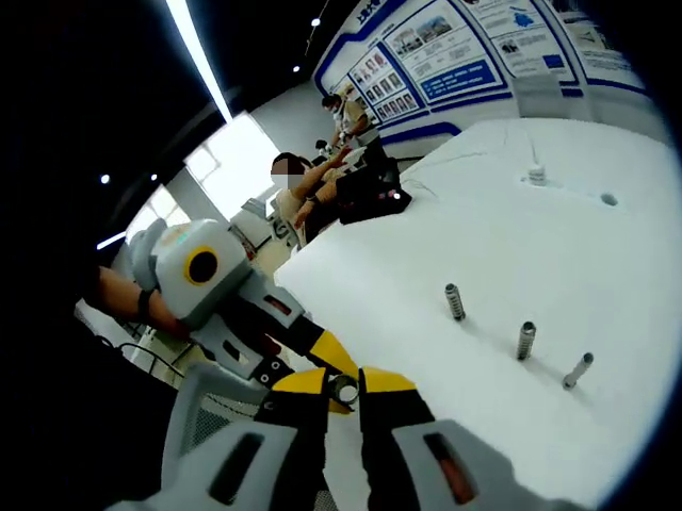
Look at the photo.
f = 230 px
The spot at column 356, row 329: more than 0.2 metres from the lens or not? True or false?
True
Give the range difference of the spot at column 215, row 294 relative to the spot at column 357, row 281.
Approximately -0.281 metres
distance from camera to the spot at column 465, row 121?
Approximately 1.875 metres
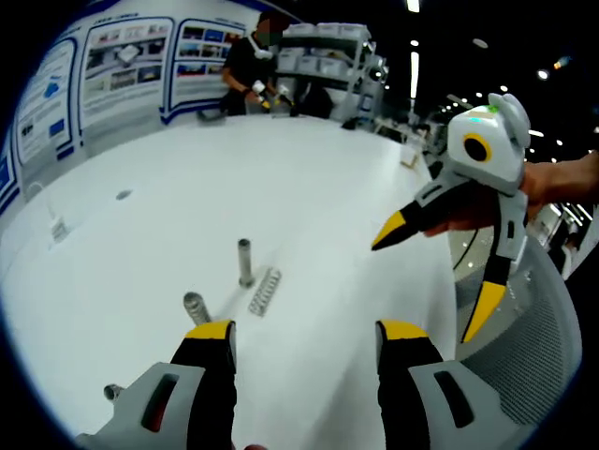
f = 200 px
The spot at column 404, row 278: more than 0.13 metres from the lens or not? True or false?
True
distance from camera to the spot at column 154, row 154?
Approximately 0.451 metres
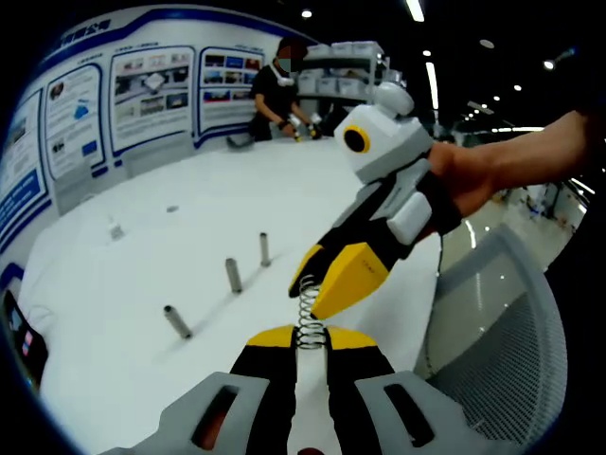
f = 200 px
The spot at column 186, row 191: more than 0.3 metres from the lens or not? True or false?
True
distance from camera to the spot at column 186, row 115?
Approximately 1.600 metres
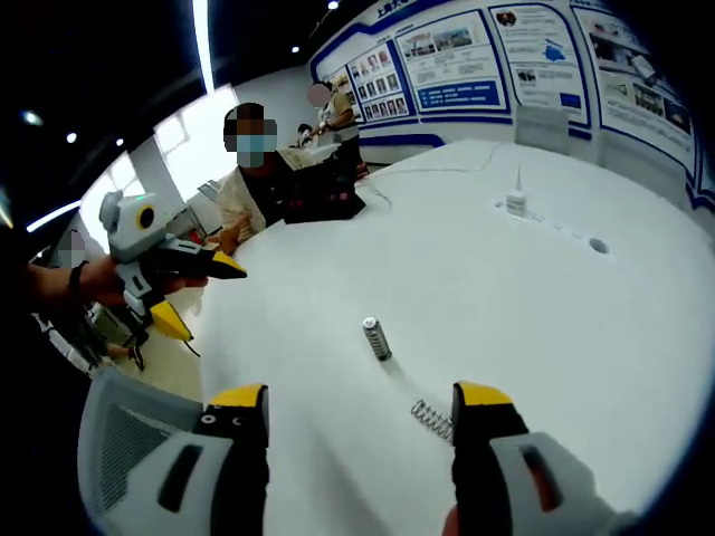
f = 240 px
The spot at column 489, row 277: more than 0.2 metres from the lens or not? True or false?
True
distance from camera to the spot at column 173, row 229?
Approximately 3.178 metres
